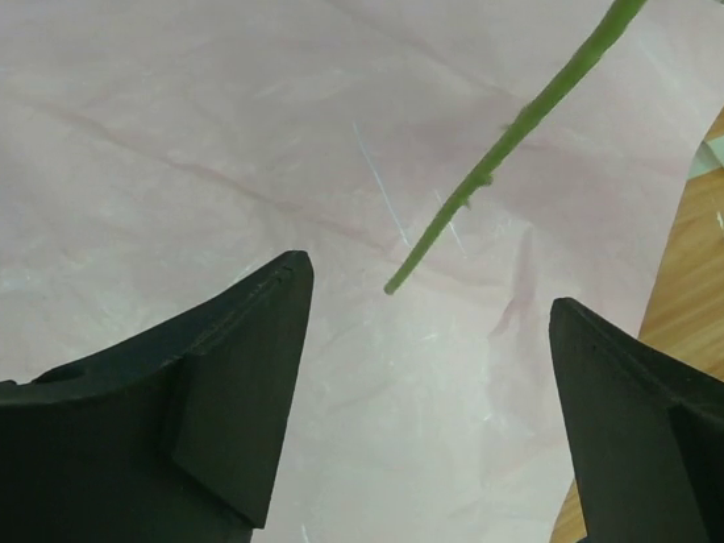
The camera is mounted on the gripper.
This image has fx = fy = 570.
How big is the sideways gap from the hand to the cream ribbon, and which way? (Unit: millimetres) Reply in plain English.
My estimate is 239 mm right.
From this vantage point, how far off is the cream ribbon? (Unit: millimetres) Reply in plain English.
I'd say 460 mm.
